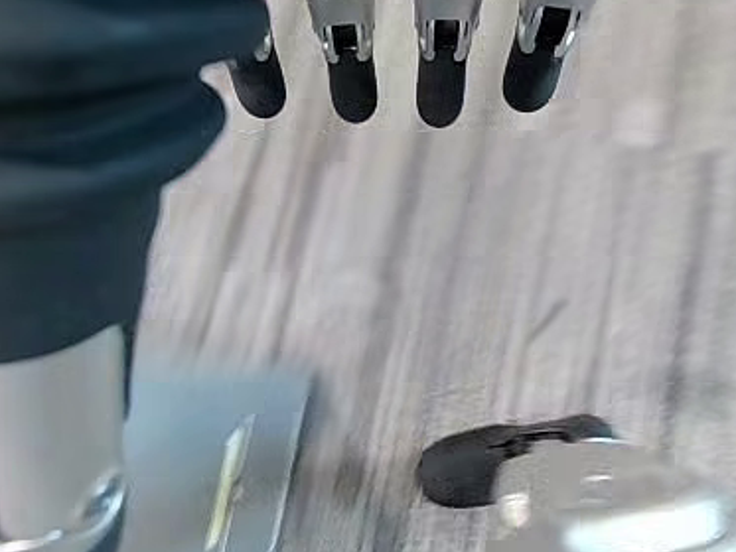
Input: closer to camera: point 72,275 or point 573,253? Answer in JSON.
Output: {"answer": "point 72,275"}
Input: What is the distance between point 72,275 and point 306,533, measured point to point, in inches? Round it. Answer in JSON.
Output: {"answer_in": 25}
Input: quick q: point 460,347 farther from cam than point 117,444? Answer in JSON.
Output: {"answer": true}
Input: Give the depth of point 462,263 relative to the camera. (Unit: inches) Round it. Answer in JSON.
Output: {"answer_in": 24}
